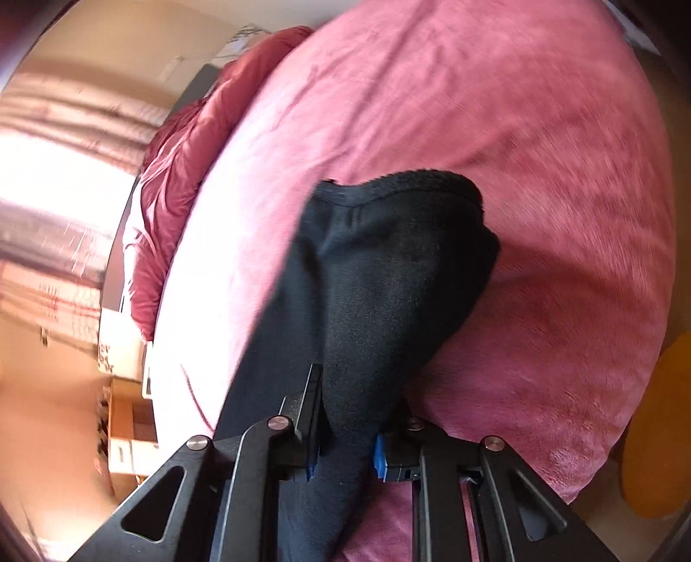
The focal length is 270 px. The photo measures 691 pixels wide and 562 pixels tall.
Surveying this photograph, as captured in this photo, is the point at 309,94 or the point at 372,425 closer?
the point at 372,425

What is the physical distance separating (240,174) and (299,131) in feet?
0.622

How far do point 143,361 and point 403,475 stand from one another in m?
2.203

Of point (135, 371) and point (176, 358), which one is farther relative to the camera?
point (135, 371)

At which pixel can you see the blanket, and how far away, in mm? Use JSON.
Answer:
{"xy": [518, 129], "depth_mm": 100}

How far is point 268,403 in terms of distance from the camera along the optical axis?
18.6 centimetres

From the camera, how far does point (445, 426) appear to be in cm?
10.4

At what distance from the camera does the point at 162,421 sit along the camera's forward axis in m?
0.556

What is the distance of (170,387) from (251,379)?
0.447 m

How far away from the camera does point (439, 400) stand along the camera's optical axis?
0.110 metres

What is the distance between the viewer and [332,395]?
3.70 inches

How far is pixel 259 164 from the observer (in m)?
0.354

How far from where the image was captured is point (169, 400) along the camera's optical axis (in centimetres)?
48.9

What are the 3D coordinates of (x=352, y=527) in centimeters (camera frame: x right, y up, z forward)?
(0.6, -13.5, 11.6)

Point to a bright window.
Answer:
[52, 182]

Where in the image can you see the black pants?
(388, 259)

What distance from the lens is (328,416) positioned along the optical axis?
0.302 ft

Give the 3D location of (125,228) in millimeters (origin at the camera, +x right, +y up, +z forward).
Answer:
(-1091, 368, 964)

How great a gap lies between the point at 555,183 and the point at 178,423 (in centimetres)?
59.5

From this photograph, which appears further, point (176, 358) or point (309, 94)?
point (176, 358)
